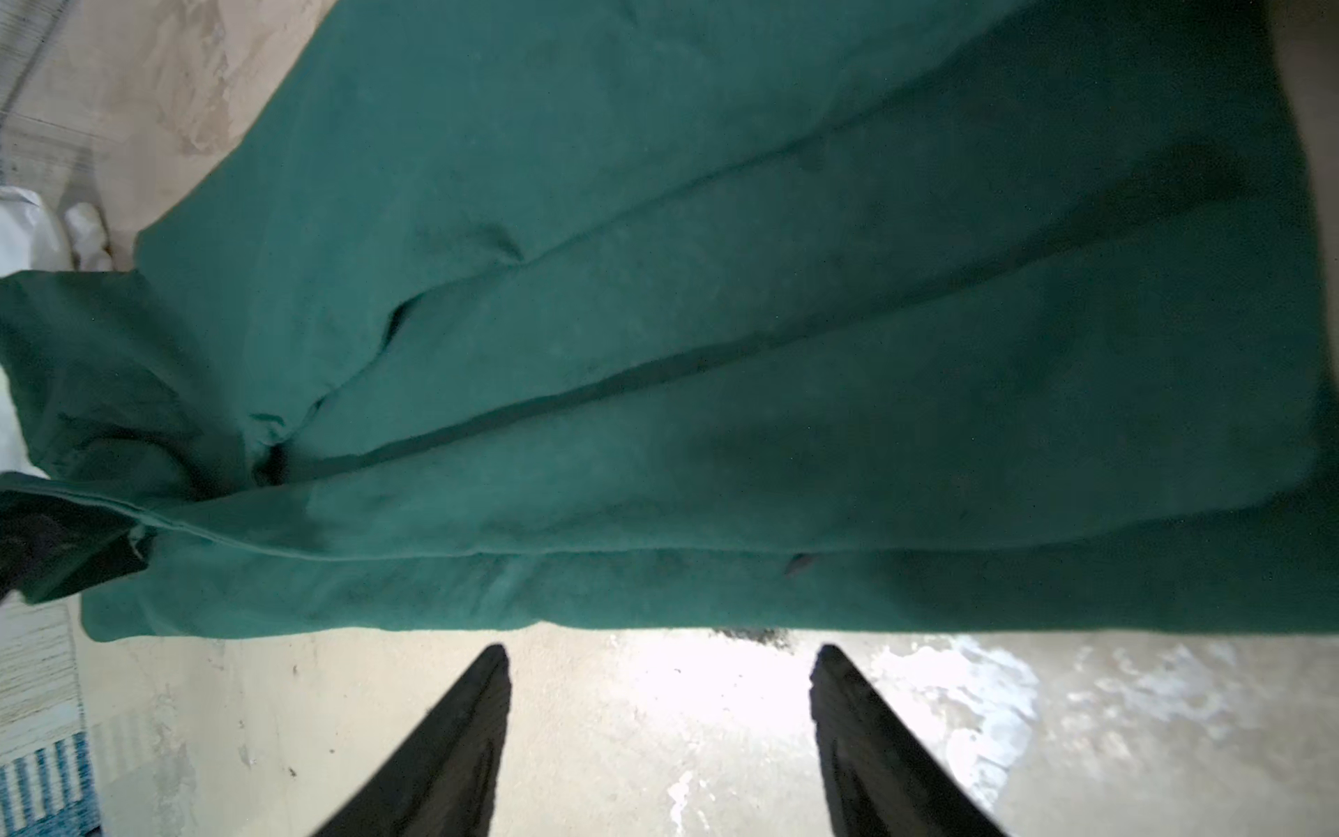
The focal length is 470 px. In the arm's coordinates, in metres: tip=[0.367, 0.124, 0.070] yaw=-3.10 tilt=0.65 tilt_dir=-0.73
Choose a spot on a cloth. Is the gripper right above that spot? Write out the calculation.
Cloth: pixel (802, 315)
Where the gripper would land: (734, 593)
Error right in the picture ≈ 0.020 m
Error up in the picture ≈ 0.072 m
Picture right, in the arm's axes = (cos(yaw), sin(yaw)) = (cos(-3.10), sin(-3.10)) = (-0.999, -0.042)
Picture up, in the arm's axes = (-sin(yaw), cos(yaw)) = (0.042, -0.999)
Move = error right × picture right + error up × picture up = 0.020 × (-0.999, -0.042) + 0.072 × (0.042, -0.999) = (-0.017, -0.073) m
Target = tip + move = (0.367, 0.124) + (-0.017, -0.073) = (0.350, 0.051) m
Length of the move = √((-0.017)² + (-0.073)²) = 0.075 m
Lined up (within 0.02 m)? 0.075 ≥ 0.02, so no
